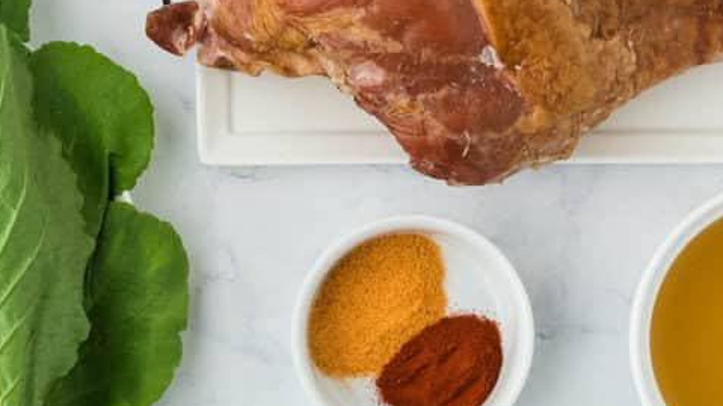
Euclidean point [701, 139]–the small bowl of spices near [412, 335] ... 13.7 centimeters
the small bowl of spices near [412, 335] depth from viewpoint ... 72.6 centimeters
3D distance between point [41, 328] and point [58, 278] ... 1.9 centimeters
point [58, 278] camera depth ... 67.9 centimeters
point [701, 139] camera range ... 73.6 centimeters
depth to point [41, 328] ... 67.7 centimeters
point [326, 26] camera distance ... 67.3 centimeters
